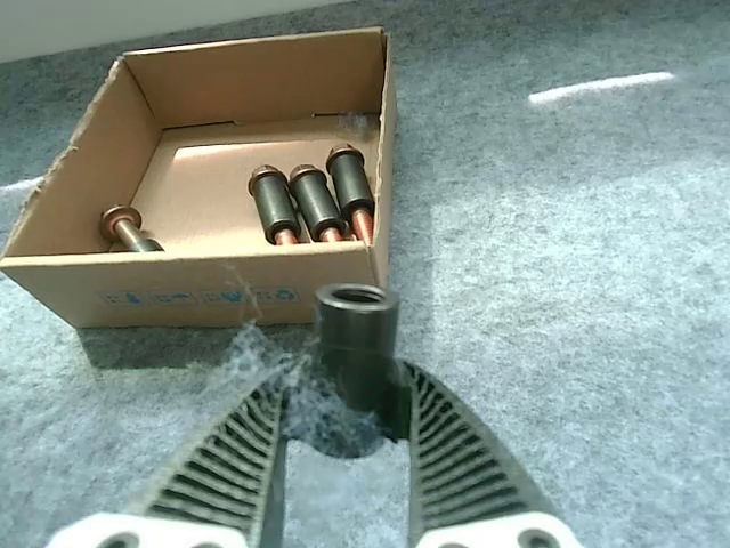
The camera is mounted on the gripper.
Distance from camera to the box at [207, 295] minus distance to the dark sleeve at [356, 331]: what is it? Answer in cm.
11.2 centimetres
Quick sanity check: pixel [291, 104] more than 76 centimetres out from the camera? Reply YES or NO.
NO
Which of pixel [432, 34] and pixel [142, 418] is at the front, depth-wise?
pixel [142, 418]
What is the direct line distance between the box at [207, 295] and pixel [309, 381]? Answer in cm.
12.2 centimetres
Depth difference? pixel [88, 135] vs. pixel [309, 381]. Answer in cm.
15.6 centimetres
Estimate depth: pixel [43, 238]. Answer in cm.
23.3 centimetres
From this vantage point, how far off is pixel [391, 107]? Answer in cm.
28.1 centimetres
